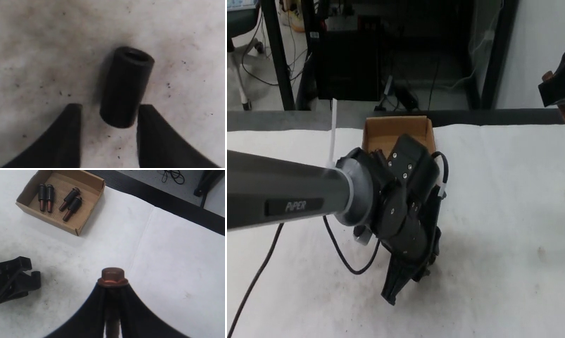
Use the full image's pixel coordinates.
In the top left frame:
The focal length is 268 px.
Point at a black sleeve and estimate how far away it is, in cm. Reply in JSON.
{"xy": [127, 86], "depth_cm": 11.4}
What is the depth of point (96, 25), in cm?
11.1
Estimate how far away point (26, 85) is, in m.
0.108
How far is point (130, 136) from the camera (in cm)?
15.6
